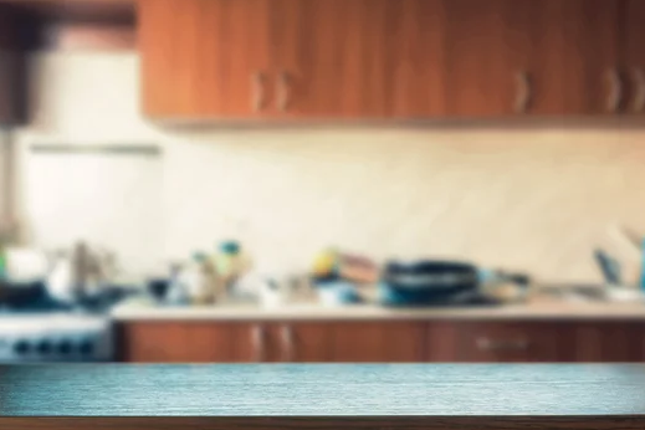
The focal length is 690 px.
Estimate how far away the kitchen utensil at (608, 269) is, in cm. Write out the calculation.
Edge pixels: (600, 248), (618, 285)
True size ~ 16.2 cm
Apparent size = sqrt((618 - 600)**2 + (285 - 248)**2) = 41 px
Depth = focal length * true size / apparent size = 690 * 16.2 / 41 = 272.6 cm
